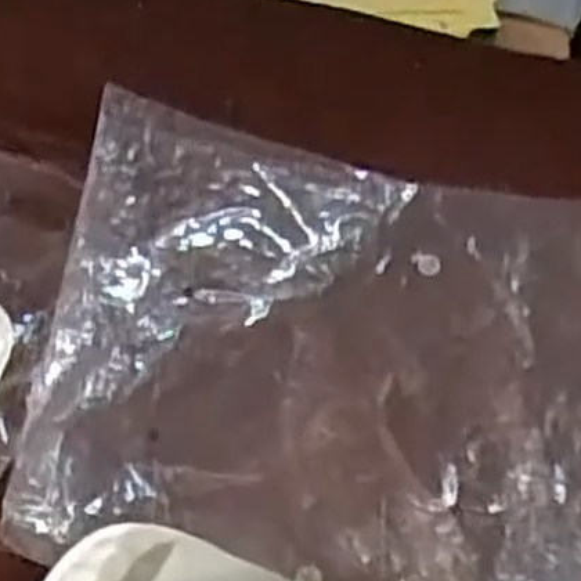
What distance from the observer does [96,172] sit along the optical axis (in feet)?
2.131

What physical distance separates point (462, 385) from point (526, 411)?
3.8 cm

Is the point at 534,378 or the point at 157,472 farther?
the point at 534,378

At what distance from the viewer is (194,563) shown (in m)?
0.533

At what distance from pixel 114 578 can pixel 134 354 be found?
0.130 m

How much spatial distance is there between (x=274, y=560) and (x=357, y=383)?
12.2cm

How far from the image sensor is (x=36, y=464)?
56.2 cm

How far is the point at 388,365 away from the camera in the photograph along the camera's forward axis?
65.0 cm

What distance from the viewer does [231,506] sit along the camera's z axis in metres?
0.568

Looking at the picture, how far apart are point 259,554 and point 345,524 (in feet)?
0.159

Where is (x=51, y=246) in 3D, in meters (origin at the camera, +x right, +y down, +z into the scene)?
(-0.147, -0.027, 0.646)

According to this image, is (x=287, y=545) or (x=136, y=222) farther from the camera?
(x=136, y=222)

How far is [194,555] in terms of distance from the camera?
1.783 ft

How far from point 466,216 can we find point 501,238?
0.085 ft

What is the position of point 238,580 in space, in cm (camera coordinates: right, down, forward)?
(-2.6, 14.1, 52.8)

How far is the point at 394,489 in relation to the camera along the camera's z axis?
0.600m

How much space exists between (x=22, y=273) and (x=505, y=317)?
11.60 inches

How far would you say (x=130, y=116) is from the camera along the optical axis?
0.658 metres

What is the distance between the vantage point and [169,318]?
2.027 feet

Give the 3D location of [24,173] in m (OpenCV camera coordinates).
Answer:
(-0.175, -0.077, 0.687)
